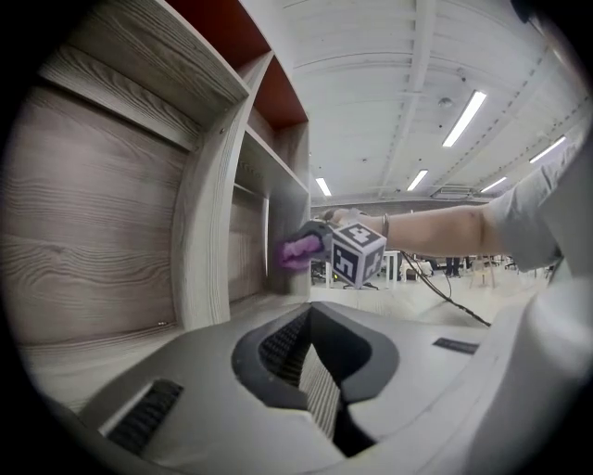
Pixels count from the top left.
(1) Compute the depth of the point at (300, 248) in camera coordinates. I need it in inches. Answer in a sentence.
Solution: The depth is 11.9 inches.
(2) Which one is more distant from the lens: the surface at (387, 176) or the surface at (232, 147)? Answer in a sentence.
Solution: The surface at (387, 176) is farther.
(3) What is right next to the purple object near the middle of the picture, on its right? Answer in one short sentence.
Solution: A cube with black-and-white marker patterns is next to the purple object.
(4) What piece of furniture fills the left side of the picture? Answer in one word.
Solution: Shelf
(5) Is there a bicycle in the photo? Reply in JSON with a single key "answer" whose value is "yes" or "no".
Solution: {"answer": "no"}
